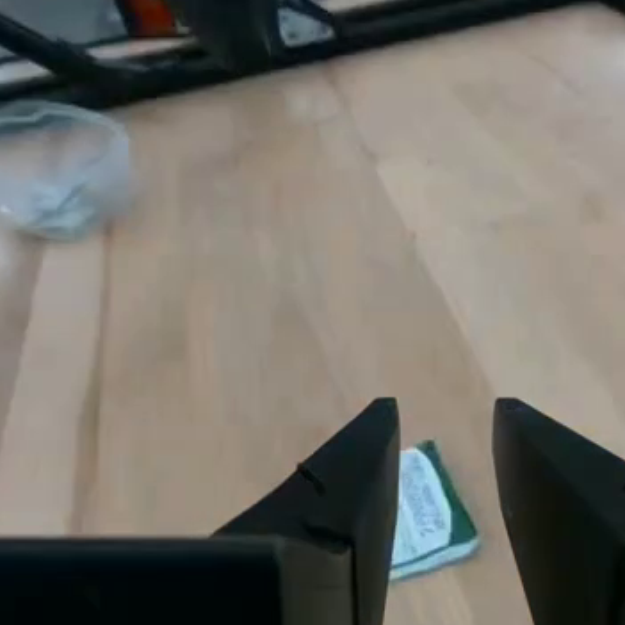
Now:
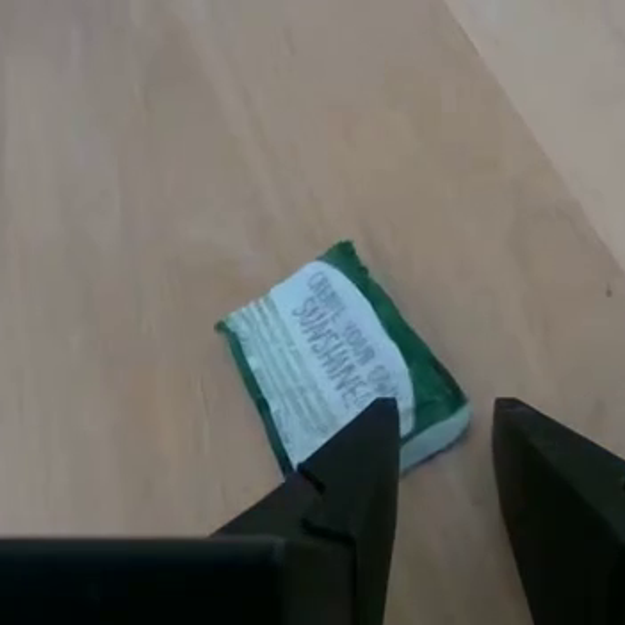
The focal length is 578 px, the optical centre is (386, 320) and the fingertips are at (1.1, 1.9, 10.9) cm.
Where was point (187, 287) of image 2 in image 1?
[298, 446]
